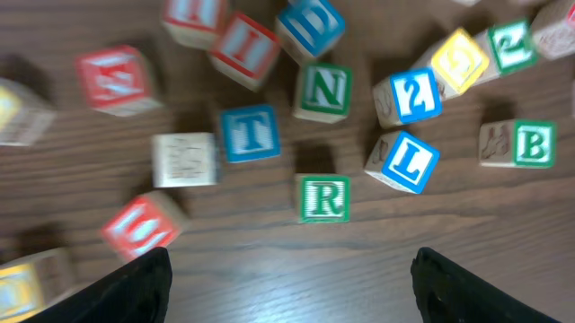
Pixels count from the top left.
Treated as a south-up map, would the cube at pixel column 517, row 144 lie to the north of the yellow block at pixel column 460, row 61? yes
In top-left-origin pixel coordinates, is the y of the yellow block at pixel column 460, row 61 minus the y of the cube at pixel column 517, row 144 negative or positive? negative
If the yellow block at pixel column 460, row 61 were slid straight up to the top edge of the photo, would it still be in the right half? yes
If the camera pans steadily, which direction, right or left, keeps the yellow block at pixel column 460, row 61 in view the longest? right
